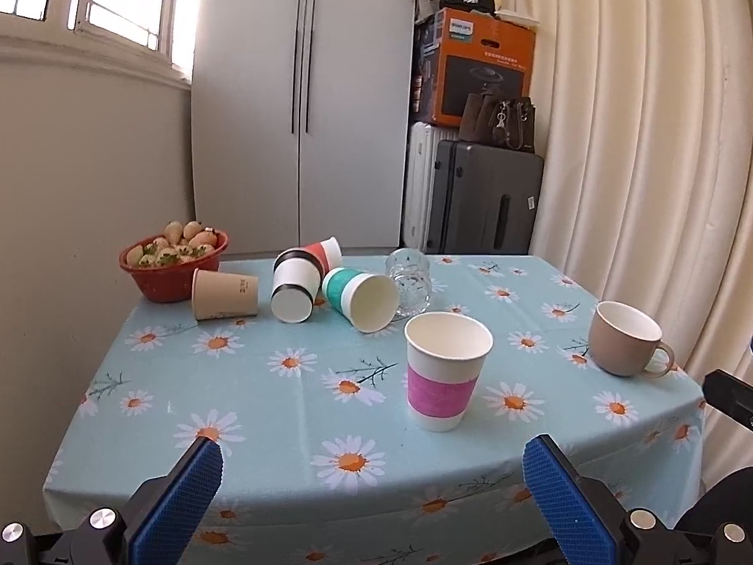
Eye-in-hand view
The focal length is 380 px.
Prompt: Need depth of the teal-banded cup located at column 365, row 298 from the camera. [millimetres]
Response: The camera is 455 millimetres from the teal-banded cup located at column 365, row 298.

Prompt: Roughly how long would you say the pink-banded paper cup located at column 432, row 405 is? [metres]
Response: Around 0.105 metres, longest side.

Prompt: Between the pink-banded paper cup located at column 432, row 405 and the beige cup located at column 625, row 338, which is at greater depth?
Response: The beige cup, by depth.

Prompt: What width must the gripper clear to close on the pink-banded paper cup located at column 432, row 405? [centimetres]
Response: Just about 6.0 centimetres.

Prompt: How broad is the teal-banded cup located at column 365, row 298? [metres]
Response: That'd be about 0.066 metres.

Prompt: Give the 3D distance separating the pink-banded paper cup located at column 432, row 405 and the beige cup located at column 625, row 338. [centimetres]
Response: Close to 26.4 centimetres.

